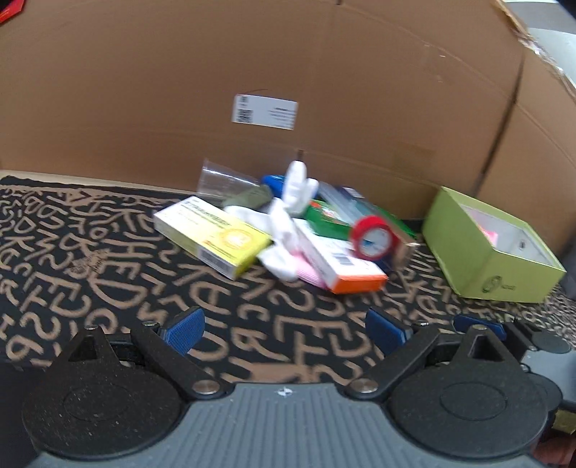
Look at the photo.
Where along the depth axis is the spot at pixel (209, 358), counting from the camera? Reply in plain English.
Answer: The picture puts the spot at pixel (209, 358) at a depth of 185mm.
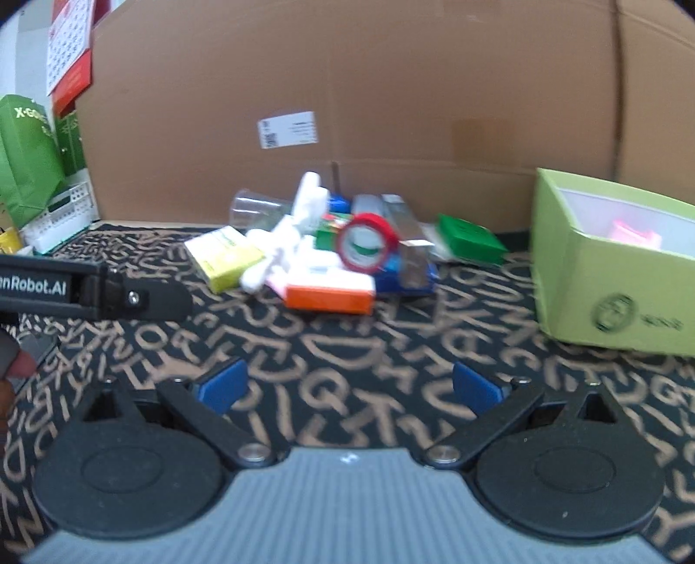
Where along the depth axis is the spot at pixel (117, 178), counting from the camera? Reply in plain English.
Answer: The picture puts the spot at pixel (117, 178) at a depth of 532mm.
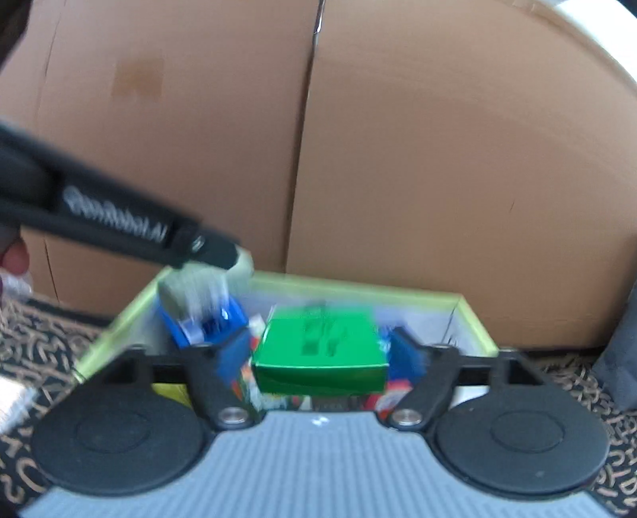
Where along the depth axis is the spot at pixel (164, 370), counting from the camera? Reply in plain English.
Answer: The picture puts the spot at pixel (164, 370) at a depth of 76mm.
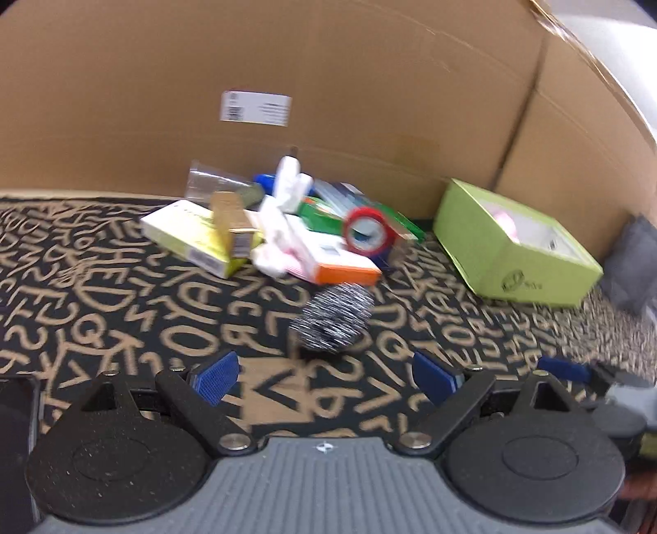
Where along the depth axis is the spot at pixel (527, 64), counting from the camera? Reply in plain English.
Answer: The picture puts the spot at pixel (527, 64) at a depth of 312mm.
